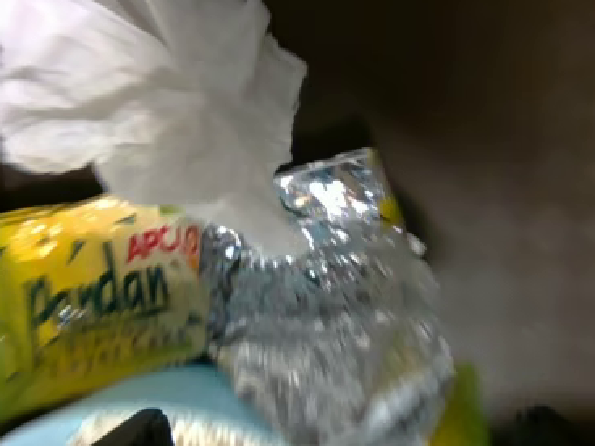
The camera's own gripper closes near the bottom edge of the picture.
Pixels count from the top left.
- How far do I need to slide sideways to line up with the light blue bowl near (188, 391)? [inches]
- 1.5 in left.
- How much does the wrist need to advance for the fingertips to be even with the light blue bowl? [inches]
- 1.3 in.
